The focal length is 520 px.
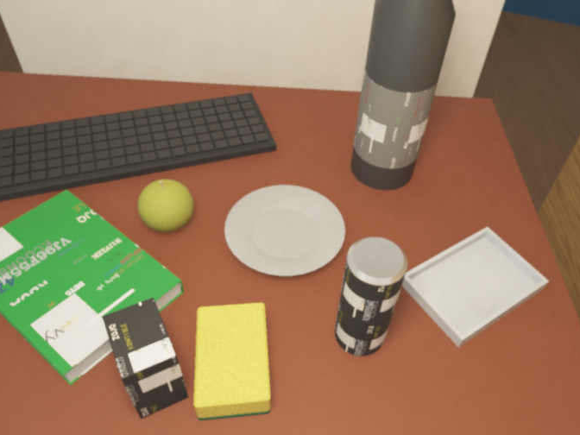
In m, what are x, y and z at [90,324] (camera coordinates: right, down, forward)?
(-0.195, 0.104, 0.523)

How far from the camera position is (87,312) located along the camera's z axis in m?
0.532

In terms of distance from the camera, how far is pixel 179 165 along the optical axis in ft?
2.303

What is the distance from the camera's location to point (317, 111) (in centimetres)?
80.4

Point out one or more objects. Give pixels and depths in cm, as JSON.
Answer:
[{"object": "box", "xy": [145, 357], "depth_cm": 43.3}, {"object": "book", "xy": [64, 280], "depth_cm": 55.7}, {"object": "can", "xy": [368, 294], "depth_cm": 44.1}, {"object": "tray", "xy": [473, 285], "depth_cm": 58.5}]

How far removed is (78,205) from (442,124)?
52.8cm

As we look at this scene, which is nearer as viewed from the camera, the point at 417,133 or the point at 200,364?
the point at 200,364

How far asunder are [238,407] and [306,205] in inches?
10.71

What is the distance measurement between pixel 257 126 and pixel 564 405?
515 millimetres

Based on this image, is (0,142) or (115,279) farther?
(0,142)

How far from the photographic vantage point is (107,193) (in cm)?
67.3

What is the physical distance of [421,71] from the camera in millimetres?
556

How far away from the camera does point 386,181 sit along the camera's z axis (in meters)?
0.678

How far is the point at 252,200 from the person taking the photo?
0.654 metres

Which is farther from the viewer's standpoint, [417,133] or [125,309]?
[417,133]

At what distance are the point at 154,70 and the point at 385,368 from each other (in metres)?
0.700

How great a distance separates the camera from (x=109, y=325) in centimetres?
45.2

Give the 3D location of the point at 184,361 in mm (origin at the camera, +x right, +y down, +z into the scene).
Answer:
(-104, 142, 521)
